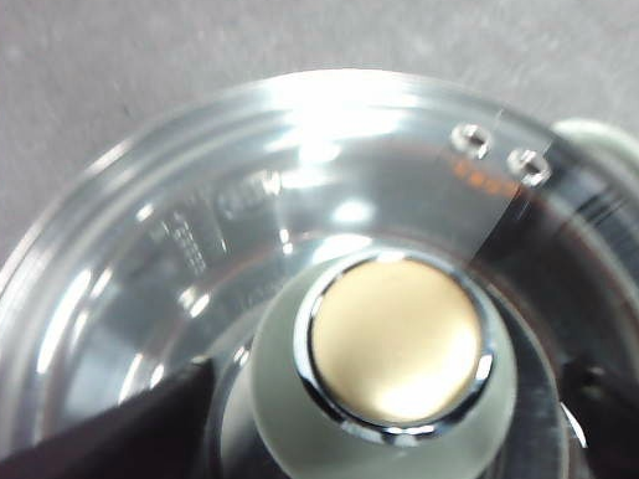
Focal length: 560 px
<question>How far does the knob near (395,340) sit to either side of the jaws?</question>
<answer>0.001 meters to the right</answer>
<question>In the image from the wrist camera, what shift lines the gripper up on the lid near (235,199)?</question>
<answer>0.059 meters to the left, 0.019 meters up</answer>
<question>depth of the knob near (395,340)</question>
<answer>0.127 meters</answer>
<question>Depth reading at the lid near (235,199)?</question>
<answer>0.213 meters</answer>
